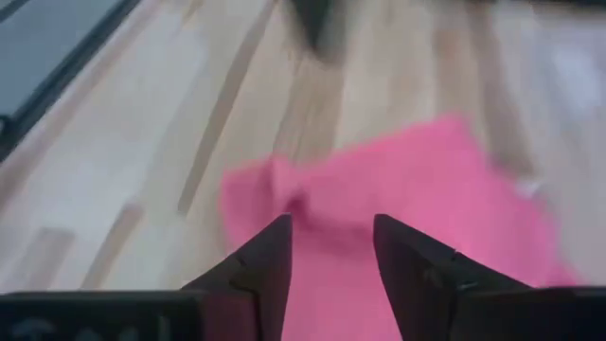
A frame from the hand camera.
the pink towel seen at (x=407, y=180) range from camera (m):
0.23
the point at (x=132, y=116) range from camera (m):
0.24
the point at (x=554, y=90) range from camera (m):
0.30
